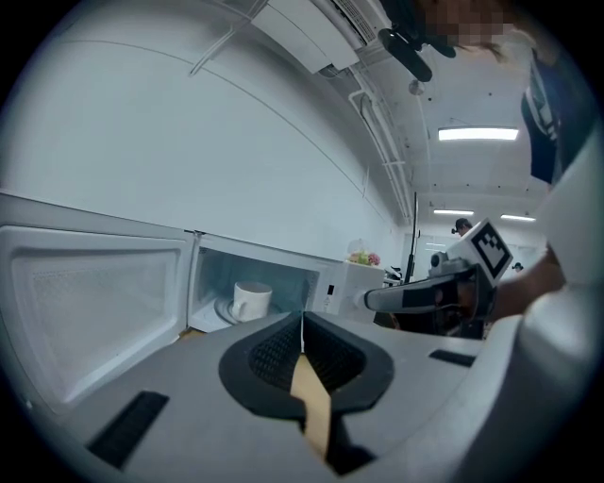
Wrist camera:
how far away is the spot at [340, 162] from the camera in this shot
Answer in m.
Close to 1.807 m.
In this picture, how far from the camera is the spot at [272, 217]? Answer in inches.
Approximately 46.0 in.
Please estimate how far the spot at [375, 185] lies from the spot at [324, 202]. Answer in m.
1.930 m or so.
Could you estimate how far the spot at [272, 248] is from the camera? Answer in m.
Looks like 0.299 m.
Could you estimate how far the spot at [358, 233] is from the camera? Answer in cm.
Roughly 234.6 cm.
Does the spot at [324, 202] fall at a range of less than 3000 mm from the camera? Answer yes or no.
yes
